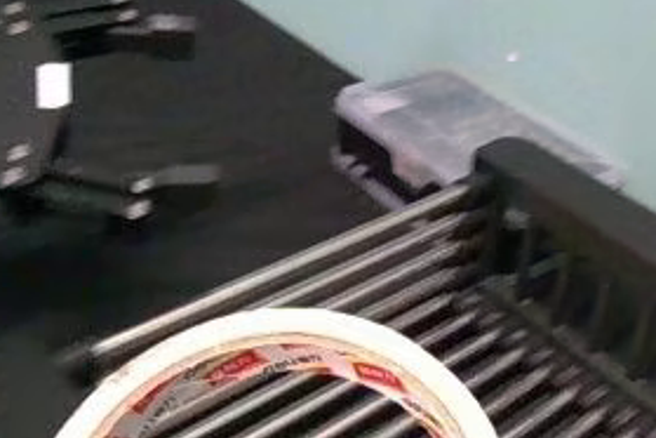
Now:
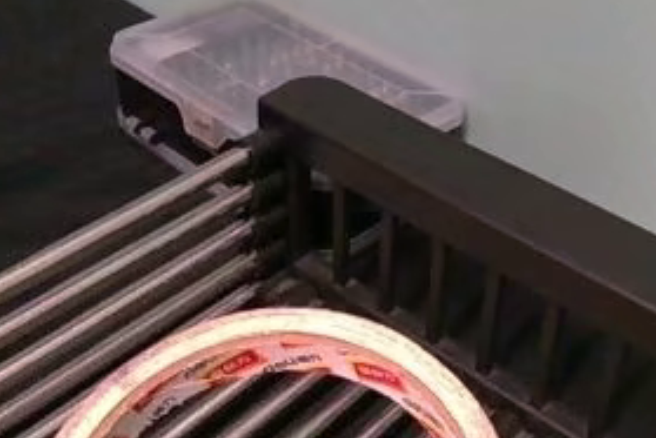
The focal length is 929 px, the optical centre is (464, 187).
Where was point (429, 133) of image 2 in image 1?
[600, 189]
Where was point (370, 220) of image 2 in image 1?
[551, 252]
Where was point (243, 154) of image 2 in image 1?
[458, 192]
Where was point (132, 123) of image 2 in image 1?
[347, 161]
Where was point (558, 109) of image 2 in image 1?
out of view
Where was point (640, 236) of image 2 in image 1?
out of view
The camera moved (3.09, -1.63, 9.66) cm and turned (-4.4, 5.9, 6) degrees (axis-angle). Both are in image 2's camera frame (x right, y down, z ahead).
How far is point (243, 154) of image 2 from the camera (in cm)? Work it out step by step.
Same point in image 1: (458, 192)
Lens distortion: small
With the camera's turn undone = (458, 192) rotated by (4.4, -5.9, -6) degrees = (359, 126)
Shift in x = 359 - 243 = 116 px
Pixels from centre = 359 - 464 = -105 px
Depth = (focal length · move right - pixels from centre · move ahead) / shift = (929 · 3.09 - (-105) · 9.66) / 116 = (2870.61 - (-1014.3)) / 116 = 3884.91 / 116 = 33.5 cm
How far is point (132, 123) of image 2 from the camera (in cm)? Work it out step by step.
Same point in image 1: (347, 161)
Lens distortion: small
With the camera's turn undone = (347, 161) rotated by (4.4, -5.9, -6) degrees = (242, 106)
Shift in x = 242 - 132 = 110 px
Pixels from centre = 242 - 464 = -222 px
Depth = (focal length · move right - pixels from centre · move ahead) / shift = (929 · 3.09 - (-222) · 9.66) / 110 = (2870.61 - (-2144.52)) / 110 = 5015.13 / 110 = 45.6 cm
